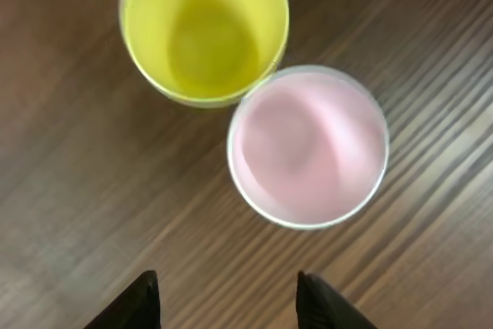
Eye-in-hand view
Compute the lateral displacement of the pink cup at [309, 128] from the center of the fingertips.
right 4.9 cm
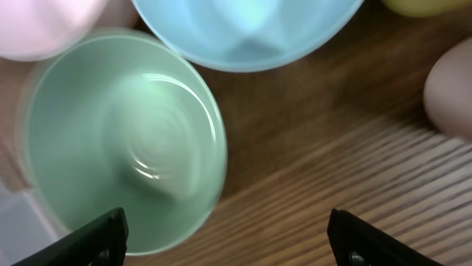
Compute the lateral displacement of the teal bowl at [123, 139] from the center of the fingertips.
left 8.3 cm
